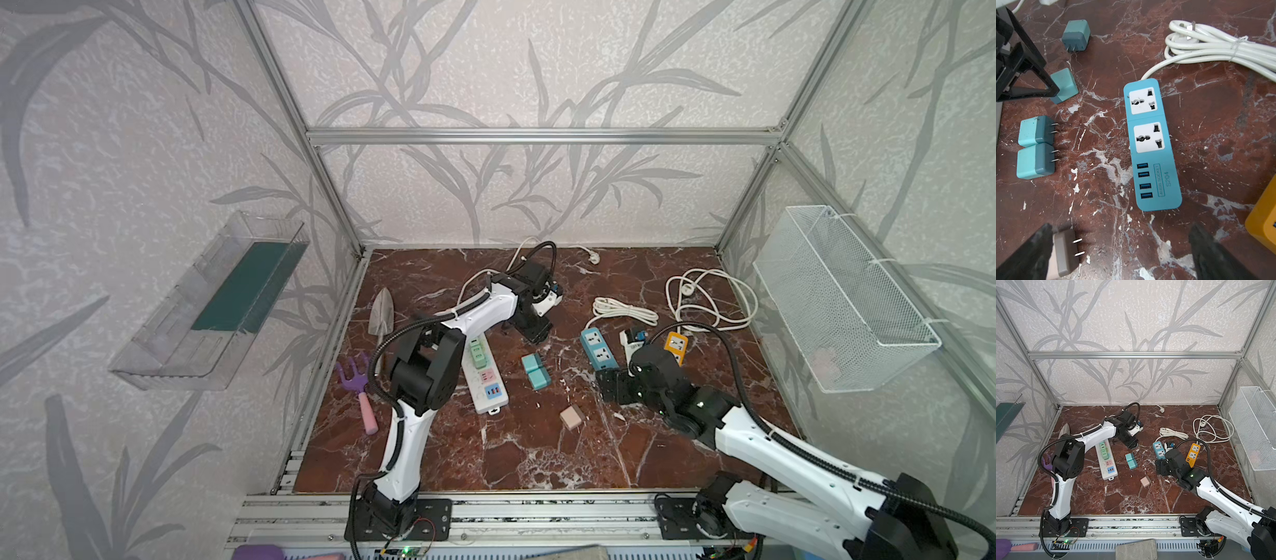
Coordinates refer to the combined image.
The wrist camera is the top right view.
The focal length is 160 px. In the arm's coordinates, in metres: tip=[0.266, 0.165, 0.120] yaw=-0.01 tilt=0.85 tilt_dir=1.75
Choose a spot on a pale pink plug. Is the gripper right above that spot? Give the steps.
Pale pink plug: pixel (1065, 252)
Where the gripper would land: (1139, 218)
Gap right in the image ~ -0.083 m
Gap up in the image ~ -0.033 m
Image right, in the arm's axes = (cos(yaw), sin(yaw)) = (cos(-0.01), sin(-0.01)) = (1.000, -0.010)
Image up, in the arm's axes = (-sin(yaw), cos(yaw)) = (0.010, 1.000)
Move = gap right * image right + gap up * image up = -0.083 * (1.000, -0.010) + (-0.033) * (0.010, 1.000) = (-0.083, -0.032) m
Goal = tip + move = (0.266, 0.165) + (-0.083, -0.032) = (0.183, 0.133) m
Length of the move = sqrt((-0.083)**2 + (-0.032)**2) = 0.089 m
Lined up (within 0.02 m)? 0.089 >= 0.02, so no
